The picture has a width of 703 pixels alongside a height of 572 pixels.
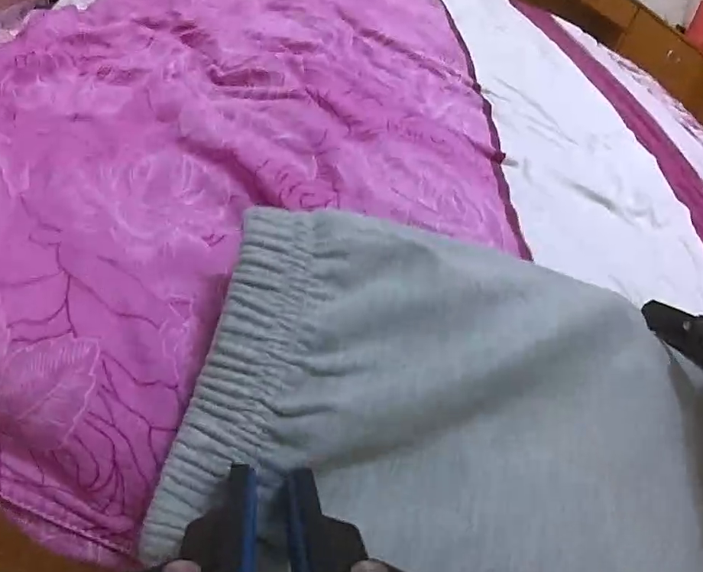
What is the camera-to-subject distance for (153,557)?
10.1cm

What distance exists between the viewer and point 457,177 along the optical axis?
11.03 inches

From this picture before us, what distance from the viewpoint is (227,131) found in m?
0.236

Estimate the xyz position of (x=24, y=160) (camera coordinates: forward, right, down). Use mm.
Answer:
(181, -153, -68)

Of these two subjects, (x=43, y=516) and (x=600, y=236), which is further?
(x=600, y=236)

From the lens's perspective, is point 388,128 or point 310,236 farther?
point 388,128

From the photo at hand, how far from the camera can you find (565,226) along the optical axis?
0.296m

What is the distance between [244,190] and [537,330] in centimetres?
14.0

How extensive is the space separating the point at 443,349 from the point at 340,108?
19.4 cm

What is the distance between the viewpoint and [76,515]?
0.373ft

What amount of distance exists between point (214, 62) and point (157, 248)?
19.7 centimetres

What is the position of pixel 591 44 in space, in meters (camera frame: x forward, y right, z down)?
(1.156, 0.756, -0.748)

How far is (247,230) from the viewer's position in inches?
6.03

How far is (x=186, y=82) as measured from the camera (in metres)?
0.271

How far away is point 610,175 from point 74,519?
1.641ft

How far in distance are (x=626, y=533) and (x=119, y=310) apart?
211 millimetres

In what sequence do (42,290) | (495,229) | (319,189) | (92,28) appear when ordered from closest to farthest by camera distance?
(42,290) < (319,189) < (495,229) < (92,28)

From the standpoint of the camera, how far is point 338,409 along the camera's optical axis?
133mm

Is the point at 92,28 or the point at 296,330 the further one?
the point at 92,28

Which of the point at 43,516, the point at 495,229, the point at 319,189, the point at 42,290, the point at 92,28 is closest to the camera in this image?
the point at 43,516

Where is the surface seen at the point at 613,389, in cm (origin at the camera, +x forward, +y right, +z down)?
(18.8, 12.3, 4.1)

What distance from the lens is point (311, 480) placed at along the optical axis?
111mm

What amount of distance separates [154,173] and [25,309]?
0.326 ft
